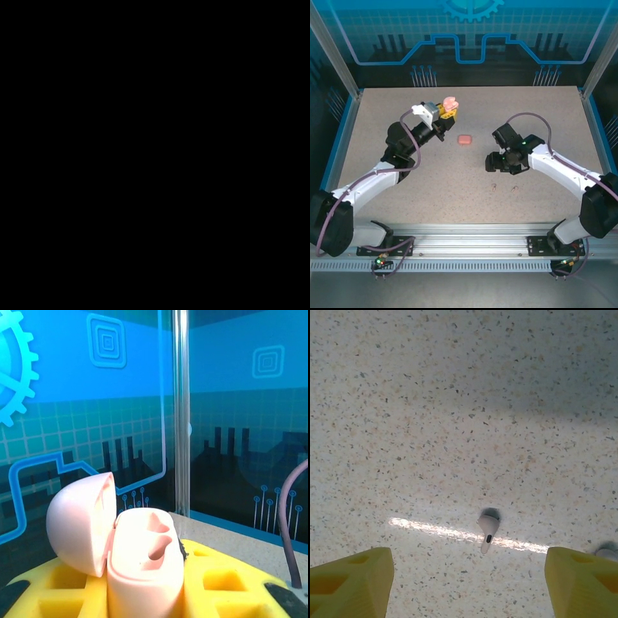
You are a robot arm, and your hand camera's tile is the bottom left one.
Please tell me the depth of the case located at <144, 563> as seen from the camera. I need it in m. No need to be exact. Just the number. 0.07
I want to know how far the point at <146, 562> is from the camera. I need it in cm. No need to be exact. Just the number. 7
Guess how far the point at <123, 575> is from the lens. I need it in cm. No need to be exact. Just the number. 6
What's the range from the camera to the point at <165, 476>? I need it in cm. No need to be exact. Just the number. 85
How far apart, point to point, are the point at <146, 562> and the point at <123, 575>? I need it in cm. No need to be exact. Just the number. 1
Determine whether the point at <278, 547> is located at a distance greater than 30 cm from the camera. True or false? True.
